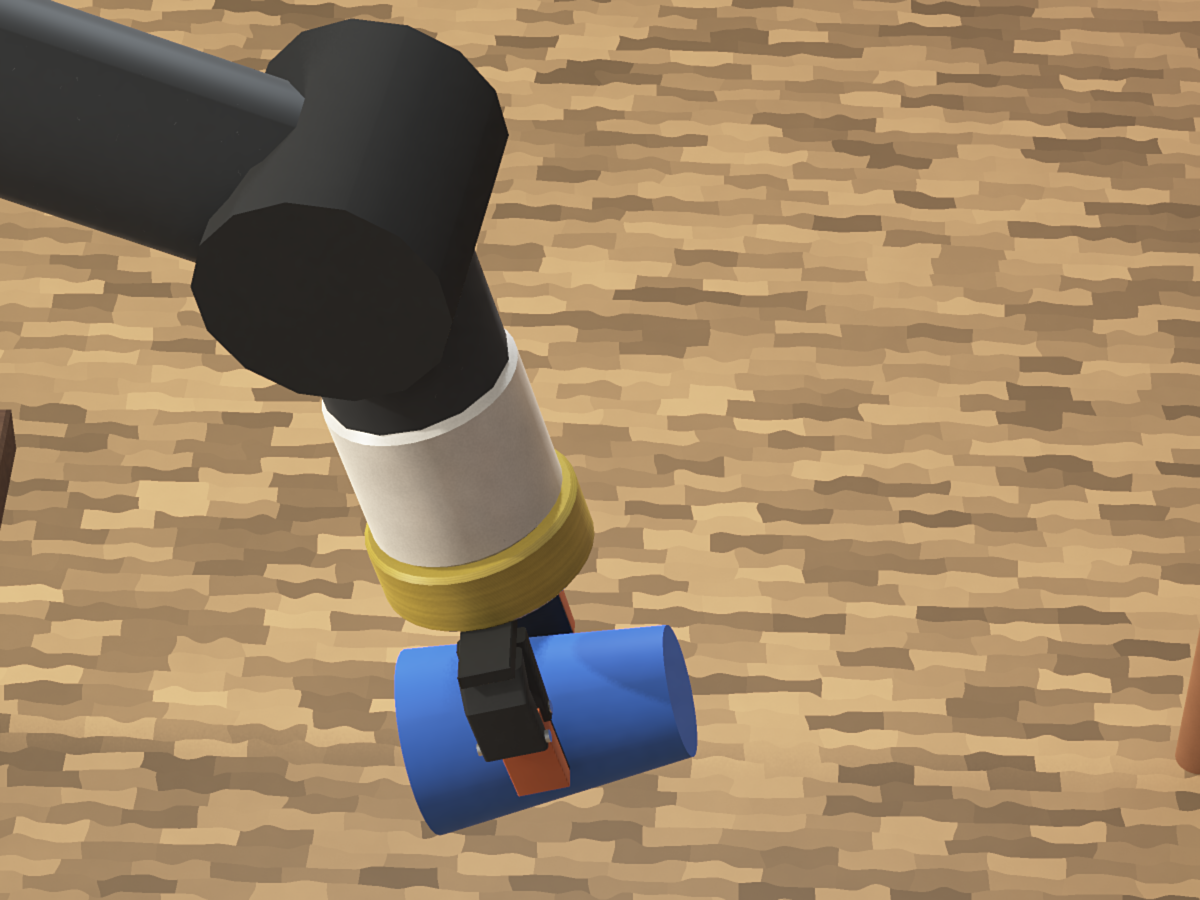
Depth of the cup @ 594,720 from the viewer? (Unit: metres) Digits only.
=> 1.36
Depth of point 674,416 from the viewer? (Unit: metres) Digits only.
=> 2.64
Depth of point 377,440 from the viewer? (Unit: metres) Digits only.
=> 1.28
Depth of point 388,347 from the viewer? (Unit: metres) Digits only.
=> 1.23
Depth of point 383,667 from the viewer? (Unit: metres) Digits only.
=> 2.47
Depth of point 312,710 from the viewer? (Unit: metres) Digits only.
=> 2.44
